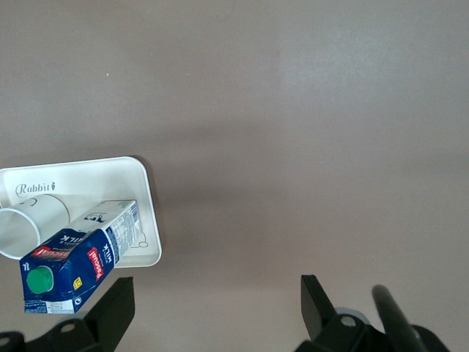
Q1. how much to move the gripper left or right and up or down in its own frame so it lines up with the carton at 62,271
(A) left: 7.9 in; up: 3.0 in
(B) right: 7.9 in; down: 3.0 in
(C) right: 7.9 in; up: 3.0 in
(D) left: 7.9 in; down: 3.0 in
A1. D

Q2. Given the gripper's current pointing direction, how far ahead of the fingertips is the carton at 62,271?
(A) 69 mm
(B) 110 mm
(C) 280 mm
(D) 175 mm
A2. D

